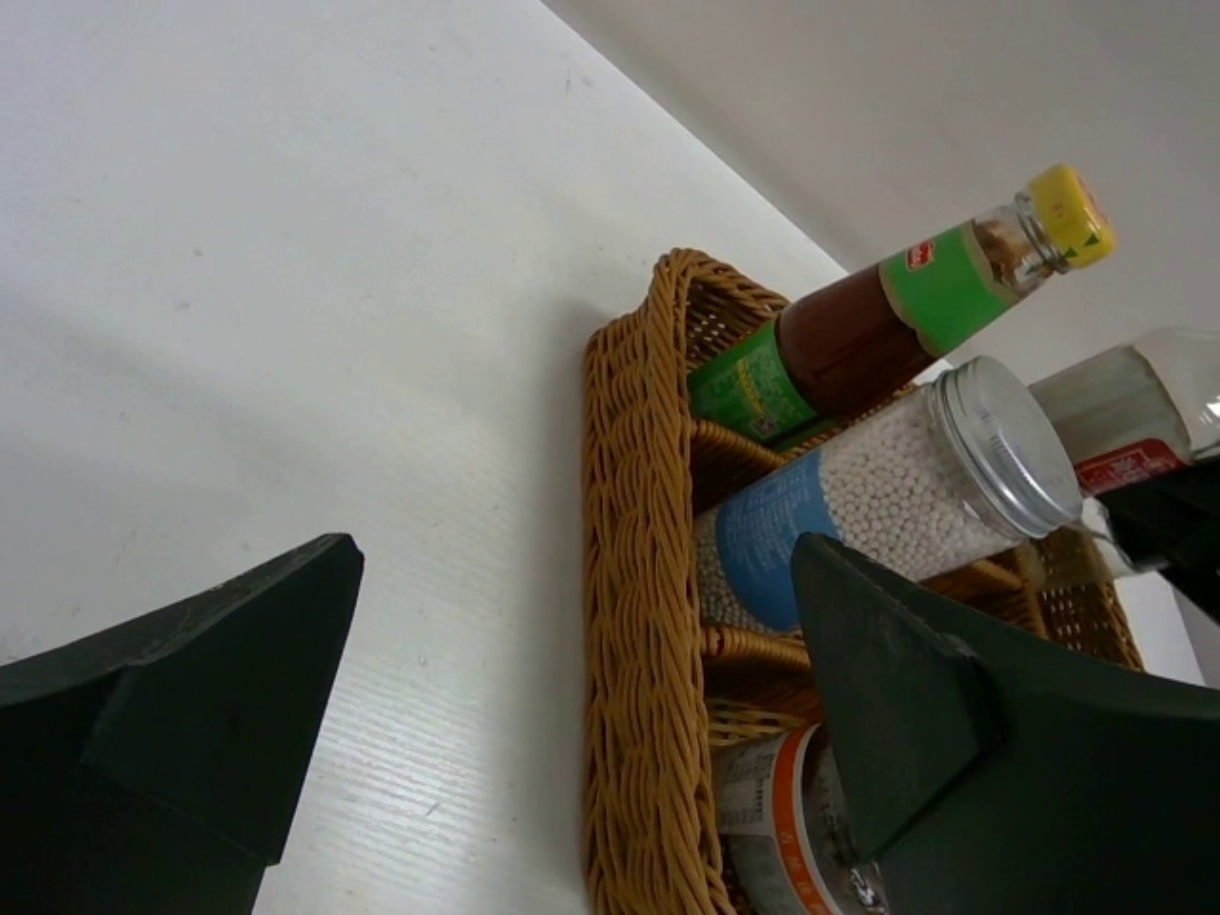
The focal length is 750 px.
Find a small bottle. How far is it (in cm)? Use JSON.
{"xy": [862, 334], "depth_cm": 27.0}
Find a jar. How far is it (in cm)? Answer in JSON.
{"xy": [955, 475], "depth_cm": 21.9}
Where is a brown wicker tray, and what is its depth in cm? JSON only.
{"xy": [679, 687], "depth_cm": 22.7}
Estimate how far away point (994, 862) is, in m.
0.08
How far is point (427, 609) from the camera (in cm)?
25.8
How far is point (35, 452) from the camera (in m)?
0.21
